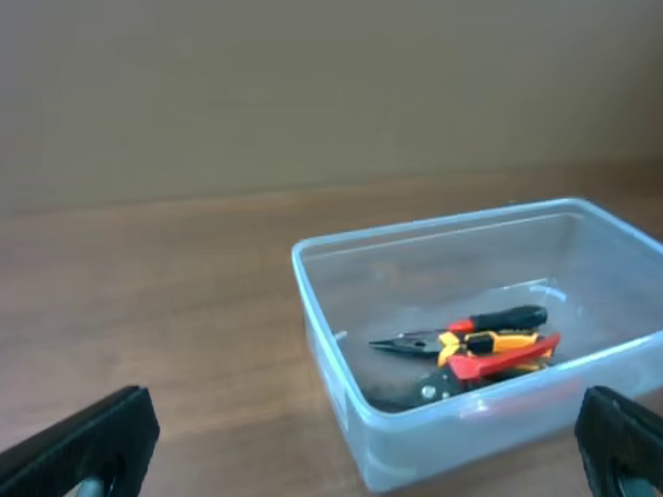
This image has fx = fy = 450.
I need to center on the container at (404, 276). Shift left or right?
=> Right, that's it.
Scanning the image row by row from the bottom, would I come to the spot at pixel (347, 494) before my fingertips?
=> Yes.
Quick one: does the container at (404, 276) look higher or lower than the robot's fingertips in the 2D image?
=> In the 2D image, the container at (404, 276) appears higher than the robot's fingertips.
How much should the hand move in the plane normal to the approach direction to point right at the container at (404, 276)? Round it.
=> It's 3 centimetres to the right and 14 centimetres down.
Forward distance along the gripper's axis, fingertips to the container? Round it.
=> 31 centimetres in the pointing direction.
